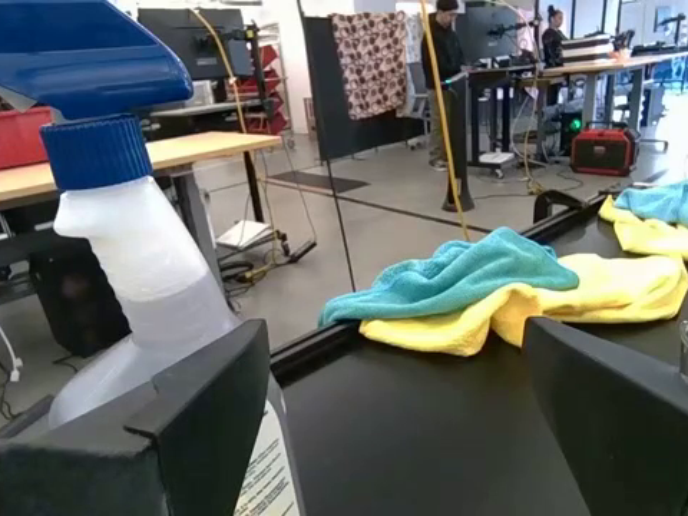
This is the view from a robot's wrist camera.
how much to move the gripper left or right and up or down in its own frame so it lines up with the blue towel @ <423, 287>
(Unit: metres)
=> 0.058 m right, 0.123 m down
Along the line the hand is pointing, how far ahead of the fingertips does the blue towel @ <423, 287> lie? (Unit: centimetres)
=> Approx. 32.3 cm
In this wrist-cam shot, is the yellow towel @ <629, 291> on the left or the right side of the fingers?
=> Right
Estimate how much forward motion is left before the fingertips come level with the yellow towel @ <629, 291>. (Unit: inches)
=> Approx. 12.2 in
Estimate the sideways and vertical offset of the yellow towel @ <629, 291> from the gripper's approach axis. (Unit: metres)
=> 0.254 m right, 0.121 m down
